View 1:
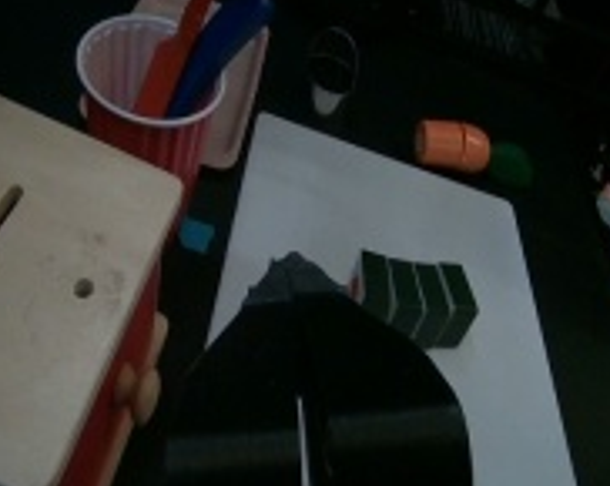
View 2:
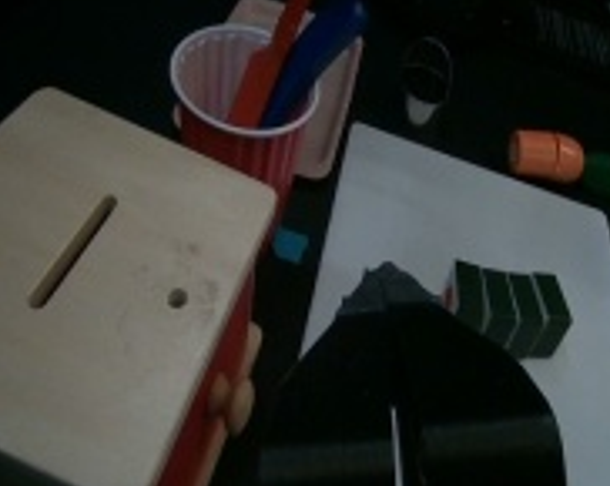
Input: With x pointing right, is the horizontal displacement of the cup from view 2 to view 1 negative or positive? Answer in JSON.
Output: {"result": "negative"}
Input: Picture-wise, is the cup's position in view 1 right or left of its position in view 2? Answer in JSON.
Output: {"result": "left"}
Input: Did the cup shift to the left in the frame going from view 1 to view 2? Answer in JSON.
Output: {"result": "no"}
